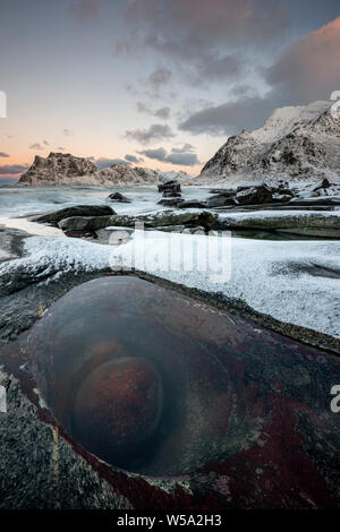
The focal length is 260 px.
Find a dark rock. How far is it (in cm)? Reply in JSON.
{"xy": [134, 220], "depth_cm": 502.8}
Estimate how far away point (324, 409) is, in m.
1.60
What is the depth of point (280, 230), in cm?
417.6
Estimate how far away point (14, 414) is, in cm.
153.9
